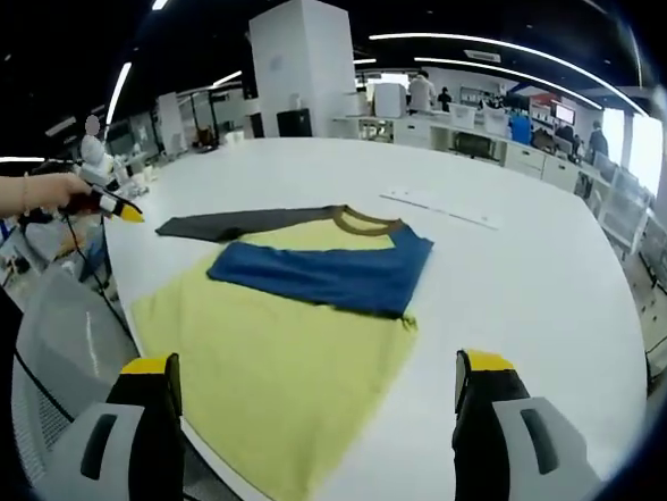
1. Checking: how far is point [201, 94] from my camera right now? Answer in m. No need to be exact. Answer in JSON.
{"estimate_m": 4.36}
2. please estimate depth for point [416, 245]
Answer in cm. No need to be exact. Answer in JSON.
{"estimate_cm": 38}
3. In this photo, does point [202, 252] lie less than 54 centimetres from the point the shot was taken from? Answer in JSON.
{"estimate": true}
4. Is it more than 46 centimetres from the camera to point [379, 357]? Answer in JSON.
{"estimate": false}
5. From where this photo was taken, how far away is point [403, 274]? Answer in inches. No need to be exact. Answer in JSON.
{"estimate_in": 13}
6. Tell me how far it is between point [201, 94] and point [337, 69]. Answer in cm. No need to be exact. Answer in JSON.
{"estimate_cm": 402}
